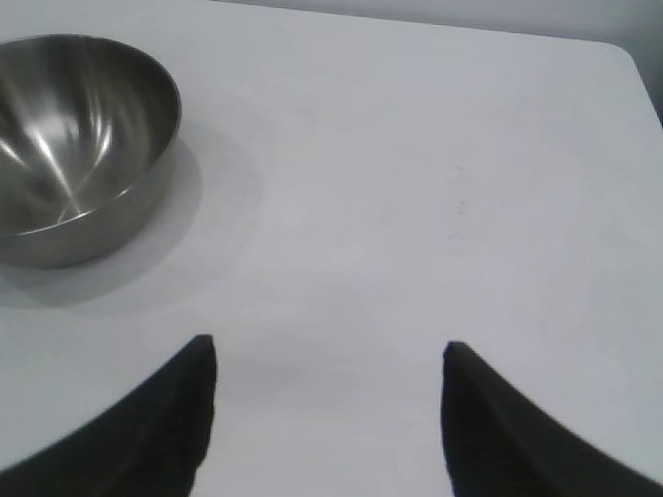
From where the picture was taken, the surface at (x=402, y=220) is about 44cm away.
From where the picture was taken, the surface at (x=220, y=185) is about 46cm away.
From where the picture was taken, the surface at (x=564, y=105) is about 55cm away.
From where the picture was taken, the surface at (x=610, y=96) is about 56cm away.
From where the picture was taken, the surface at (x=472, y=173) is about 48cm away.
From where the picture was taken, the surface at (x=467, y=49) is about 61cm away.
